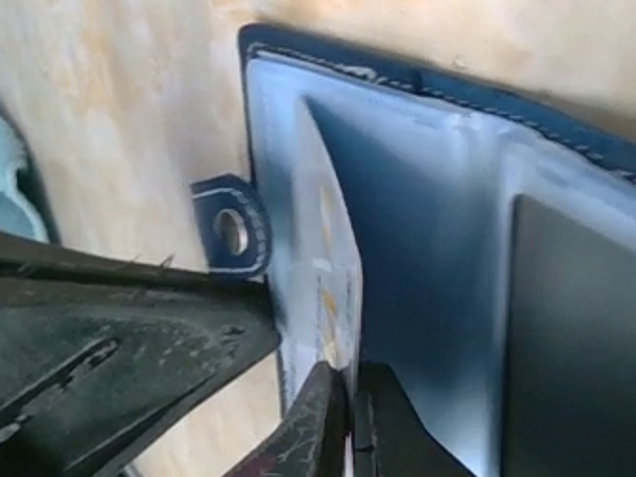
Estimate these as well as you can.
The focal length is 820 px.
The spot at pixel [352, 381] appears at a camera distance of 132 mm.
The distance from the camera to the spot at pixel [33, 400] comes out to 186 mm.
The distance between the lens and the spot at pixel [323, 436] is 105 mm.
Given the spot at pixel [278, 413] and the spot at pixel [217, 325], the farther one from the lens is the spot at pixel [278, 413].
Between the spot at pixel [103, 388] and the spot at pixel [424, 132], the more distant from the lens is the spot at pixel [103, 388].
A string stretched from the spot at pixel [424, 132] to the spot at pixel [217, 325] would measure 76 mm.
